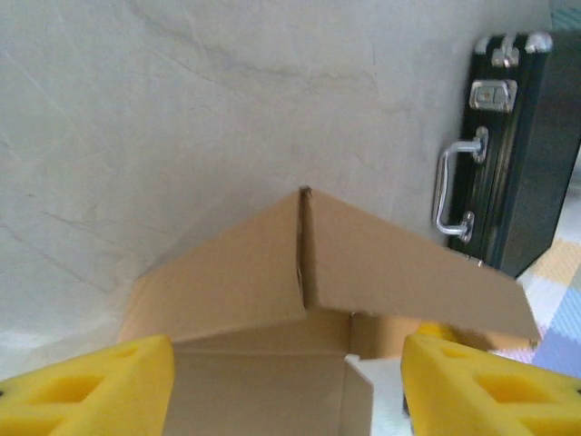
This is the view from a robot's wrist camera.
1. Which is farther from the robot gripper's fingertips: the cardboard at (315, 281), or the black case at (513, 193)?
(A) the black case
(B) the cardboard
A
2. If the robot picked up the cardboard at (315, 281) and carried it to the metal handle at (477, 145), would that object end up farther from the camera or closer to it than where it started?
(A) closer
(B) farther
B
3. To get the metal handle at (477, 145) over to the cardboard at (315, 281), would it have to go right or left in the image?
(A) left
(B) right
A
